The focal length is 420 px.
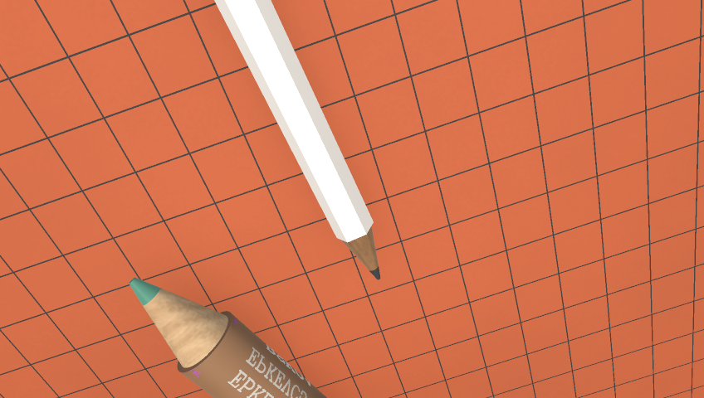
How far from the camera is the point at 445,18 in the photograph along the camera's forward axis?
0.084 metres

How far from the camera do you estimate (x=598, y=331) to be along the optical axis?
12.2 cm

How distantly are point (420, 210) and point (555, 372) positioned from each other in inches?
2.84

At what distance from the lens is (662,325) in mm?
124

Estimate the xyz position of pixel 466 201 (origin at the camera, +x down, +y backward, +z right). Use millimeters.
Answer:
(1, -101, 28)

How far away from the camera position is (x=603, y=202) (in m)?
0.105

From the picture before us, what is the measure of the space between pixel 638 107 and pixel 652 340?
0.243 feet

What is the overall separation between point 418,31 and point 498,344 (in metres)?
0.088

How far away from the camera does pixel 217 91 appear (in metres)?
0.086

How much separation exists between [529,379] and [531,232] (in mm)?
51

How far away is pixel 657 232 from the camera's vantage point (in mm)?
110

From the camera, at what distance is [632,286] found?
11.7 centimetres

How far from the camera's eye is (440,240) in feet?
0.344

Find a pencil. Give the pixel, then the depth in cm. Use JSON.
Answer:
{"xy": [301, 122], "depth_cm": 8.1}

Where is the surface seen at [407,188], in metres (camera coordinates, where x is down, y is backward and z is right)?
(-0.002, -0.098, 0.013)
